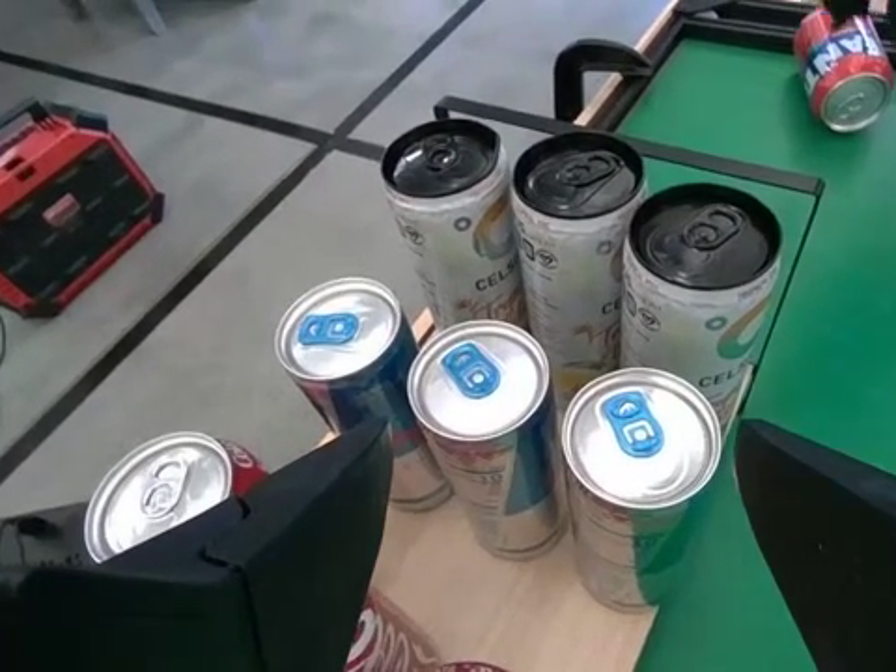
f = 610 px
Someone told to hand over the right one of the slim blue can located at (342, 336) and the red Coca-Cola can located at (189, 460), as seen in this photo, gives the slim blue can located at (342, 336). Was that wrong?
A: no
B: yes
Answer:
A
On which side should I place a label so it sits over the red Coca-Cola can located at (189, 460), left or right?
A: left
B: right
Answer:
A
Judging by the camera image, is 'the gripper is not to the right of the slim blue can located at (342, 336)' false or true?
A: true
B: false
Answer:
B
